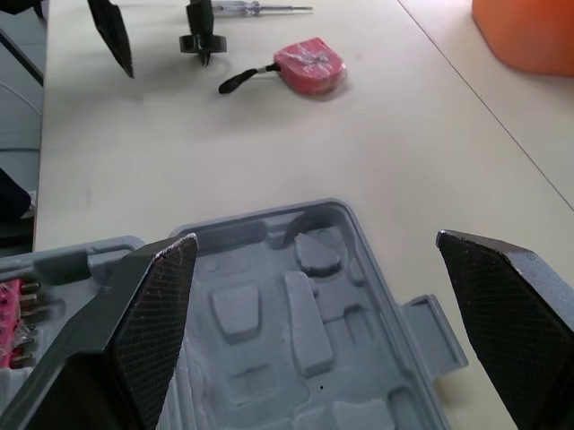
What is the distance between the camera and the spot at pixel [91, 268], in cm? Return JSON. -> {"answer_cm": 19.9}
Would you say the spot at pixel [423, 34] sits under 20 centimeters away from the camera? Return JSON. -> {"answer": false}
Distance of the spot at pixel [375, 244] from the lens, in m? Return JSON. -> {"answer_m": 0.237}
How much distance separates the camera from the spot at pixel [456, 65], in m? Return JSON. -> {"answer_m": 0.372}
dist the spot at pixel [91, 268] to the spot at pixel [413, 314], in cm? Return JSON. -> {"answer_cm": 18.4}
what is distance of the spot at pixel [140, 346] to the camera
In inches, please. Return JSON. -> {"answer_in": 2.5}
